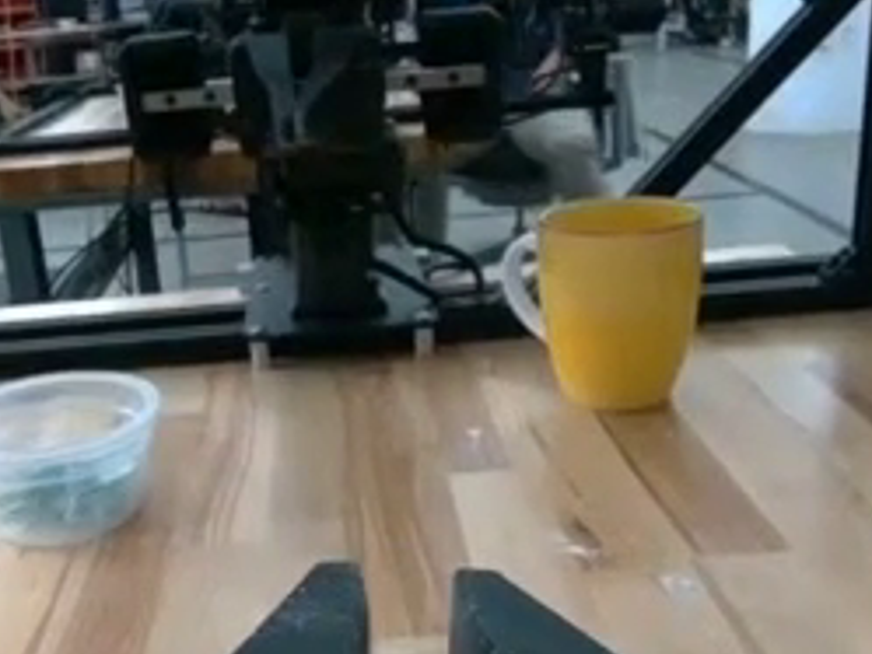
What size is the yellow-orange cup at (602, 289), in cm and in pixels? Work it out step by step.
Physical span ≈ 11.3 cm
Opposite edges: (602, 201), (602, 407)
Apparent span = 407 - 201 = 206 px
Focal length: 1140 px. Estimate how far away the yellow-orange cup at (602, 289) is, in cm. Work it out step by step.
Distance from the camera = focal length · physical span / apparent span = 1140 · 11.3 / 206 = 62.5 cm
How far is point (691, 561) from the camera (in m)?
0.47
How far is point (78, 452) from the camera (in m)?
0.51
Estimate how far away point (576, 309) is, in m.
0.60
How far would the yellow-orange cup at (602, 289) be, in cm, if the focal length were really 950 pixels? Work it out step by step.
Distance from the camera = focal length · physical span / apparent span = 950 · 11.3 / 206 = 52.1 cm
